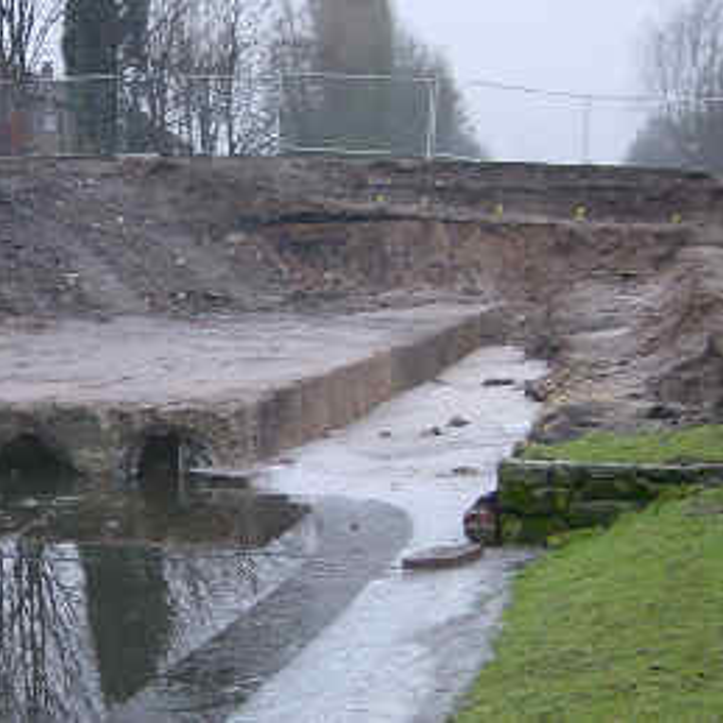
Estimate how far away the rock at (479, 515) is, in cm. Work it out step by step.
Edges: (487, 492), (487, 545)
Actual size ≈ 25.9 cm
Apparent size = 545 − 492 = 53 px
Focal length ≈ 1460 px
Depth = focal length × actual size / apparent size = 1460 × 25.9 / 53 = 713.5 cm
